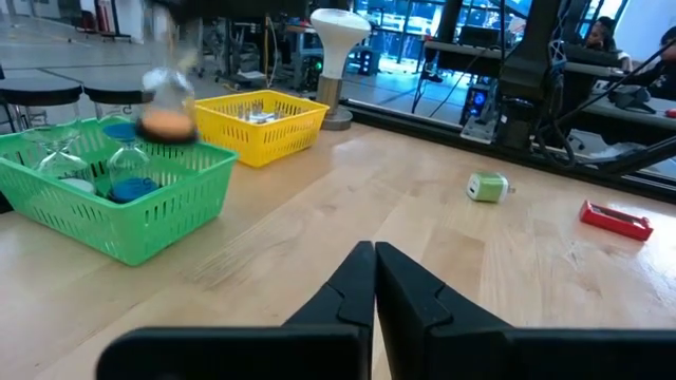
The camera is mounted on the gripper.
Q1. depth from camera for the point at (227,51)
Measure in centimetres. Roughly is fine.
A1. 413 centimetres

Q2. depth from camera for the point at (267,245)
Measure in centimetres. Roughly is fine.
A2. 28 centimetres

Q3. depth from camera for the point at (477,226)
Measure in centimetres. Roughly is fine.
A3. 35 centimetres

Q4. depth from camera for the point at (77,141)
Measure in centimetres. Roughly is fine.
A4. 27 centimetres

Q5. depth from camera for the point at (177,70)
Measure in centimetres. Roughly is fine.
A5. 23 centimetres

Q6. depth from camera for the point at (149,169)
Measure in centimetres. Roughly is fine.
A6. 29 centimetres

Q7. From this vantage point, how far off is the point at (118,333)? Measure in centimetres. Roughly is fine.
A7. 19 centimetres

